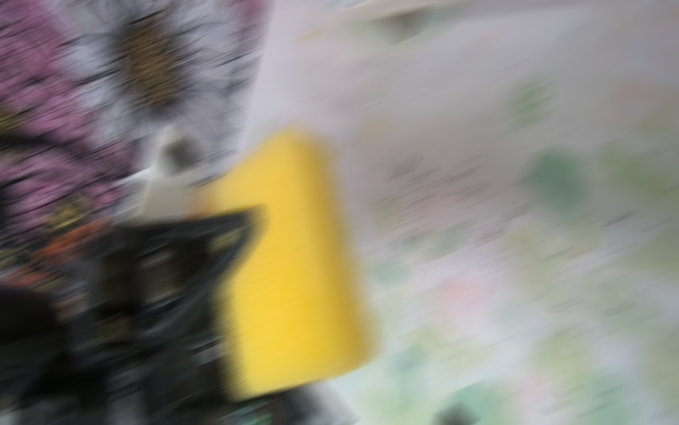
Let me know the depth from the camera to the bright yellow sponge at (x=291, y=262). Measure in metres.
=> roughly 0.150m
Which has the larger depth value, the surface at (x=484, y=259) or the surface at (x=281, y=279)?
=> the surface at (x=484, y=259)
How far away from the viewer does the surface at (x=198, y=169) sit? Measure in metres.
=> roughly 0.238m
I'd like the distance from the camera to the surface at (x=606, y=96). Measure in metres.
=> roughly 0.212m
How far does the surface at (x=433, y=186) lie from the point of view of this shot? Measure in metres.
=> roughly 0.282m
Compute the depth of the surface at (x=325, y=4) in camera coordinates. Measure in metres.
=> roughly 0.430m
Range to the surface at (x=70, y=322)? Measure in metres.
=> roughly 0.204m
